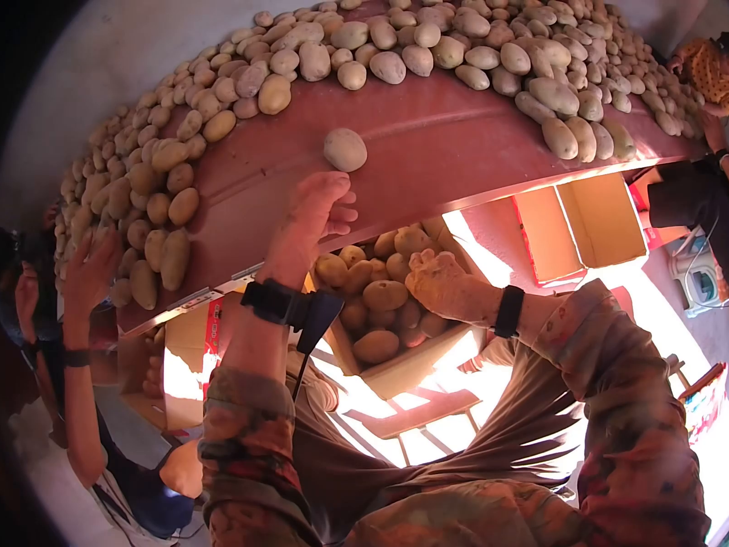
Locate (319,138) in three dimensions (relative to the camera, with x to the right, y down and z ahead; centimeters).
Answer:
(-7.8, -21.2, 40.6)

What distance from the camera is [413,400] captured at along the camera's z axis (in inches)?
26.54

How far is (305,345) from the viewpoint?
0.27 m

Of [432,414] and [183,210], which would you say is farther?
[432,414]

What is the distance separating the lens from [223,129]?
0.41 metres

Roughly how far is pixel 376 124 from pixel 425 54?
162 millimetres

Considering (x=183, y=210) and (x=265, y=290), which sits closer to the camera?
(x=265, y=290)

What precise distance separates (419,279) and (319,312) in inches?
6.40

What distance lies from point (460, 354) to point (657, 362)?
1.752ft

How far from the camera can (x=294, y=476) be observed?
232 millimetres

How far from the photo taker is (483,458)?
30.2 cm

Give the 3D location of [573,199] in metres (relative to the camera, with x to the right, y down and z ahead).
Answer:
(0.702, -0.266, 0.742)

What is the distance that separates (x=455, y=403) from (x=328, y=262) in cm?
50.4

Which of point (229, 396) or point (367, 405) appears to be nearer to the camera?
point (229, 396)

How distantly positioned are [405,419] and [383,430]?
2.66 inches

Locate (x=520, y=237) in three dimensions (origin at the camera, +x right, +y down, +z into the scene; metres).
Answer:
(0.450, -0.108, 0.721)

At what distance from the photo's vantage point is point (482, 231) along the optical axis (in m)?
0.74

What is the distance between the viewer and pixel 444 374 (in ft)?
2.19

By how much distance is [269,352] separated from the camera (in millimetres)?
240

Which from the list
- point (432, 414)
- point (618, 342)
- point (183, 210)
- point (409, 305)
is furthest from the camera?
point (432, 414)

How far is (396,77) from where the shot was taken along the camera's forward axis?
390 millimetres

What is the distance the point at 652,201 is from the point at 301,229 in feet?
3.27

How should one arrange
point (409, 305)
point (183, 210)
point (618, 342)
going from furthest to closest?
point (409, 305) > point (183, 210) > point (618, 342)
